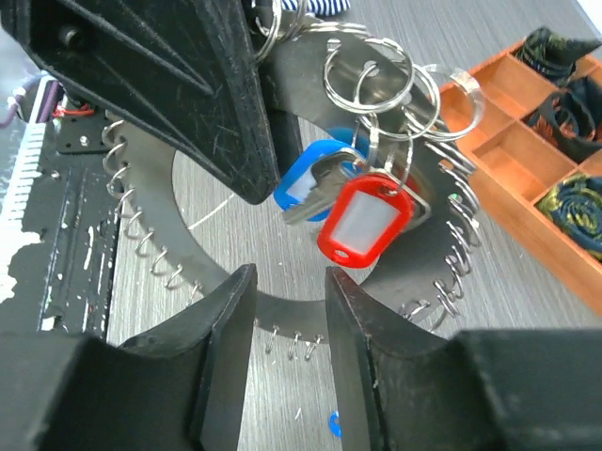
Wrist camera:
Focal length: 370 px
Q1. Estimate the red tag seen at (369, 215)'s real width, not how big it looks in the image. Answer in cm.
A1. About 2.1 cm.

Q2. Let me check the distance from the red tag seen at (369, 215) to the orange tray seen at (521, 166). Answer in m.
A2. About 0.437 m.

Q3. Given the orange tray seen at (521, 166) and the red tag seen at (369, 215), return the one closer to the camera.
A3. The red tag.

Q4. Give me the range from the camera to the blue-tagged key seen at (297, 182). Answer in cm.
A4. About 12.0 cm.

